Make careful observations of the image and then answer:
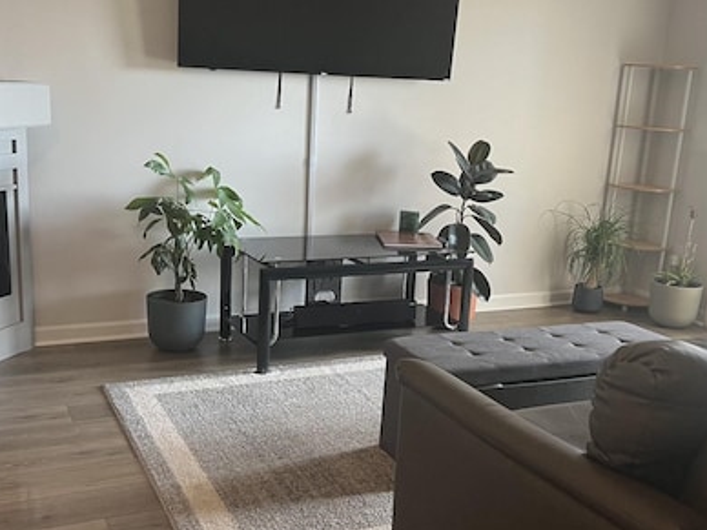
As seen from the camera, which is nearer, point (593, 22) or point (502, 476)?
point (502, 476)

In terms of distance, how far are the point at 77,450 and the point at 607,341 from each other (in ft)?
6.64

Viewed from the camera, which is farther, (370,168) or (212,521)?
(370,168)

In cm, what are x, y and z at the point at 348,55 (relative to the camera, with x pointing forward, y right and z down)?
(450, -2, -108)

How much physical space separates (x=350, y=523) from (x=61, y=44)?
2.61 metres

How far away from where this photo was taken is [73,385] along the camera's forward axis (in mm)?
3736

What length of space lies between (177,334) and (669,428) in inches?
119

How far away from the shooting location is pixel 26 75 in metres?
3.96

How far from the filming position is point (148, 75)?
421 cm

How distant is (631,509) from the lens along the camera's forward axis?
4.70 feet

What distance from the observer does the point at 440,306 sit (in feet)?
15.5

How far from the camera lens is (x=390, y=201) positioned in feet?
16.2

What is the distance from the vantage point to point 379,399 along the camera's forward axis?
3699 mm

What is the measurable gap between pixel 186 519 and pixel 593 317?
329 centimetres

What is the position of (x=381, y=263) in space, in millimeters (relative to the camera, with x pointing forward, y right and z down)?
(4192, 137, -8)

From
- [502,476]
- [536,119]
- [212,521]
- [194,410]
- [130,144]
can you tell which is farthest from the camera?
[536,119]

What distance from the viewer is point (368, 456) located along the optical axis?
3.15 meters

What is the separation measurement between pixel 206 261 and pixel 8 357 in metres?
1.07

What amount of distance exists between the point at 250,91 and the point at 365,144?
0.72 meters

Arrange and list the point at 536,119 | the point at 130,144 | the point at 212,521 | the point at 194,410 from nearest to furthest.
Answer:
the point at 212,521
the point at 194,410
the point at 130,144
the point at 536,119

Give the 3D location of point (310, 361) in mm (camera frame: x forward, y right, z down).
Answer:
(4170, -207, 468)

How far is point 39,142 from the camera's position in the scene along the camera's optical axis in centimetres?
405

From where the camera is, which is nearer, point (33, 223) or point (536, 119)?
point (33, 223)
